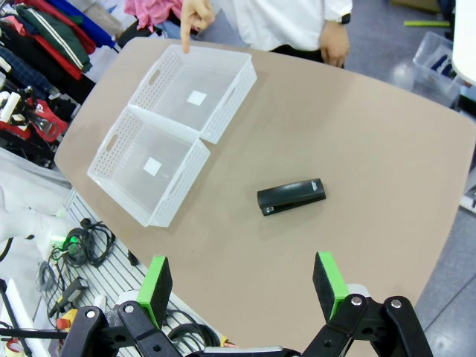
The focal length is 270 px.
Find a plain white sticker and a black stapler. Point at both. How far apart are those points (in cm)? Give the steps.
Plain white sticker: pixel (197, 97), depth ~ 66.6 cm
Black stapler: pixel (275, 200), depth ~ 45.5 cm
Offset across the image ~ 30.2 cm
Depth offset = 66.6 - 45.5 = 21.1 cm
Straight-line distance = sqrt(offset across the image**2 + depth offset**2) = sqrt(30.2**2 + 21.1**2) = 36.8 cm
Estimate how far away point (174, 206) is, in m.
0.563
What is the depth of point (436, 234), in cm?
36.5
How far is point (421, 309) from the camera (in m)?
0.992
